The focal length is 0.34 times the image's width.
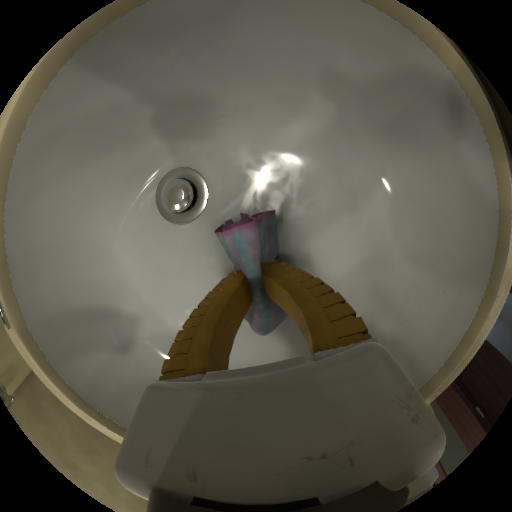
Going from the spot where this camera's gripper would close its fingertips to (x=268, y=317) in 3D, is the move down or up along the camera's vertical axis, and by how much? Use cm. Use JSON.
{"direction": "down", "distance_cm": 3.5}

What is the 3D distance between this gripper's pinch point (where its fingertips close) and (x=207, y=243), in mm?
76

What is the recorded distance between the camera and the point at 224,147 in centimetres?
16.4

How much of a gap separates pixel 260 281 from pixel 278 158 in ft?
0.42

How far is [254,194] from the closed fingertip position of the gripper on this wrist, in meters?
0.09

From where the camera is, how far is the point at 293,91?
0.11m

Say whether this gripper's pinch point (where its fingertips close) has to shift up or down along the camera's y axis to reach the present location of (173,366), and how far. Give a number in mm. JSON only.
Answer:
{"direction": "down", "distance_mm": 28}

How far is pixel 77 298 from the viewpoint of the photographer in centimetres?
13.8

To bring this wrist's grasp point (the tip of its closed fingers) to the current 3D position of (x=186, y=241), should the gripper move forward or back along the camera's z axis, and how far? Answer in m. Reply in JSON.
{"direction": "forward", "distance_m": 0.032}

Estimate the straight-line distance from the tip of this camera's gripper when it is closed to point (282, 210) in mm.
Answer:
81

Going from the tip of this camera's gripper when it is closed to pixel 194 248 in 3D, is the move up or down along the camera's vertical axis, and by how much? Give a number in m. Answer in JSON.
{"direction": "up", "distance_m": 0.031}

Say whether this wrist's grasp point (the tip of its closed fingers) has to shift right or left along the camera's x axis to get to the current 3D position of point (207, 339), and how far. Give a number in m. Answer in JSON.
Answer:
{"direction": "left", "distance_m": 0.026}

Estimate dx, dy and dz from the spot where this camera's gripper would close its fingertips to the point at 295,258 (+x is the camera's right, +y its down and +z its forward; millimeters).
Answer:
(46, -20, 35)

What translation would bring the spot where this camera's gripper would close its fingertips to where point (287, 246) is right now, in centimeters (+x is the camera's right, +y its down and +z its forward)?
(3.5, -3.3, 3.2)

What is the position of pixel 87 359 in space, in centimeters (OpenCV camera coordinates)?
(-23.2, 14.3, 13.1)

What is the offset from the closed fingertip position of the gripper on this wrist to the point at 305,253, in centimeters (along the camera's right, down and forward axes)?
(5.7, -2.5, 3.3)

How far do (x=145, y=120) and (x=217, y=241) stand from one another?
6.05 inches

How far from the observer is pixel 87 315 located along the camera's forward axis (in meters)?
0.15

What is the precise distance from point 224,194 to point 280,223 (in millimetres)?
70

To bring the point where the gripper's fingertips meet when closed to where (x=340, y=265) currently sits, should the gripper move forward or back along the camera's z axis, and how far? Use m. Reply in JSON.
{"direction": "forward", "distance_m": 0.032}
